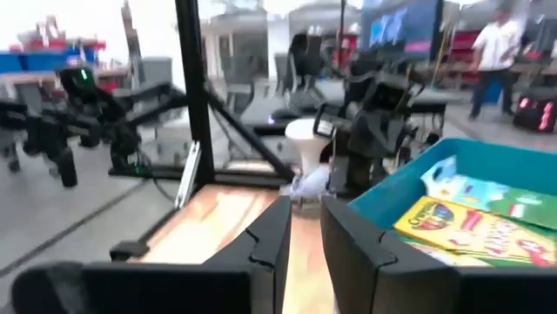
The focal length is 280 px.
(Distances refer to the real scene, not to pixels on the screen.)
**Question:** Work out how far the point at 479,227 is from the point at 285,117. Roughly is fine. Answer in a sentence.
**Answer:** The point at 479,227 and the point at 285,117 are 0.85 m apart.

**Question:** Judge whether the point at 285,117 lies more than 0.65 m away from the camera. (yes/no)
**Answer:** yes

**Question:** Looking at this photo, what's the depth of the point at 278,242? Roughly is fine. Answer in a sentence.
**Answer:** From the look of it, the point at 278,242 is 0.07 m from the camera.

